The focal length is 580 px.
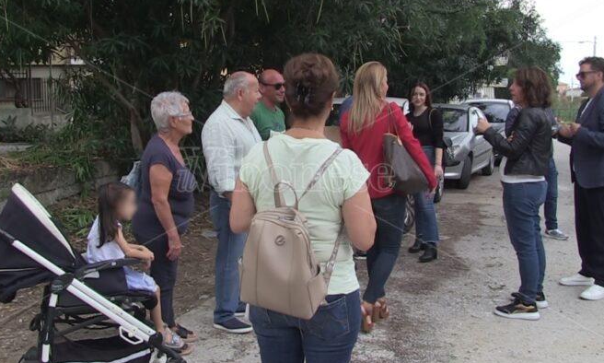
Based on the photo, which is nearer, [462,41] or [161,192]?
[161,192]

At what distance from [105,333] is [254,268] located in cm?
248

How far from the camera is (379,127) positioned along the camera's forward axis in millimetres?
3982

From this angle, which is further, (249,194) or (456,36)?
(456,36)

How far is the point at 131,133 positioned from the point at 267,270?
226 inches

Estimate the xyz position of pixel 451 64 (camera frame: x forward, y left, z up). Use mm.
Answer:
(14795, -3773, 2964)

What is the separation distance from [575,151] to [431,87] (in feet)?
33.2

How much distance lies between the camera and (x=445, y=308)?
473cm

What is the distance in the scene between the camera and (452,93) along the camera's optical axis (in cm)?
1654

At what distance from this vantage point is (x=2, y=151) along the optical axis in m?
7.64

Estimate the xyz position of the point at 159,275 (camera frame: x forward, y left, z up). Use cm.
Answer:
(379, 93, -62)

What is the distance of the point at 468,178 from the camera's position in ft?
35.2

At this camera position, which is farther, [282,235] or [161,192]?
[161,192]

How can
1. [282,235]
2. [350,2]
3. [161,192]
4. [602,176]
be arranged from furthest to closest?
[350,2]
[602,176]
[161,192]
[282,235]

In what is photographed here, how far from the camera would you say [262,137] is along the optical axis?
456 cm

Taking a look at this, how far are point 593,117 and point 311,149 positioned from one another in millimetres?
3409

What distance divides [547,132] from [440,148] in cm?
190

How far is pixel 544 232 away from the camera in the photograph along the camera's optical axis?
7133mm

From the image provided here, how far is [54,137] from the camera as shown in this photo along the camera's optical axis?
7.40 meters

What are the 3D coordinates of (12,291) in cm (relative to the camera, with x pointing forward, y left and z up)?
(290, 145, -55)

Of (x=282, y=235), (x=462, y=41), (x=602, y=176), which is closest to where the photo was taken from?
(x=282, y=235)

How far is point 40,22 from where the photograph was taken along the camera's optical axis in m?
5.65

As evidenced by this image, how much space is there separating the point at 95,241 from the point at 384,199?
191 cm
